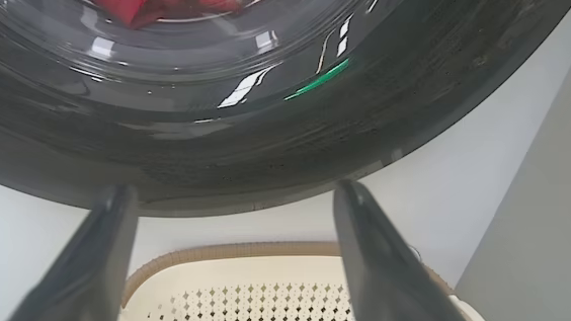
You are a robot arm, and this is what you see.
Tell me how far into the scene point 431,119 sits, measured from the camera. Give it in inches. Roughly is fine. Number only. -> 13
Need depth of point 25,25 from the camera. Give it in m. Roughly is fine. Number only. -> 0.32
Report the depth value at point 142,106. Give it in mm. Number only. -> 335
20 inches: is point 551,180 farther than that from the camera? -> Yes.
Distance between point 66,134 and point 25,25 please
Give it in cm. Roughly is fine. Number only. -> 8
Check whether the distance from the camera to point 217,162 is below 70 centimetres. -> Yes.
